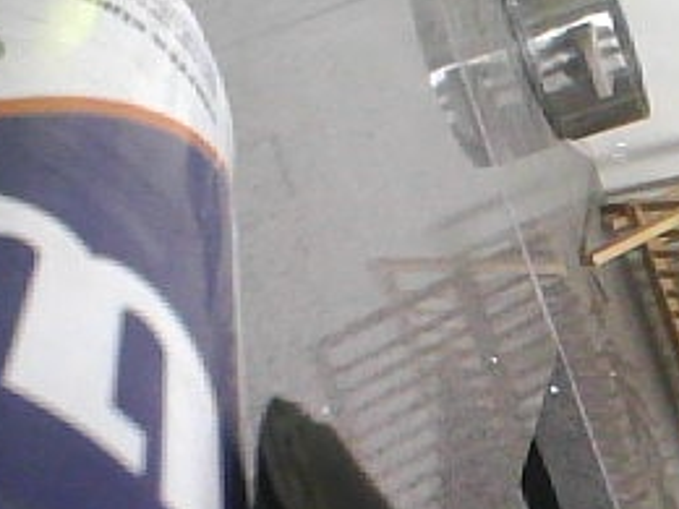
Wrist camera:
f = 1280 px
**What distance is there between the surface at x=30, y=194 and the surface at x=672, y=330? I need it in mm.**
1355 mm.

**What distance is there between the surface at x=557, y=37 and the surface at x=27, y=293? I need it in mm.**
1143 mm.

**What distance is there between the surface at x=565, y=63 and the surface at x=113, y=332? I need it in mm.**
1144 mm.

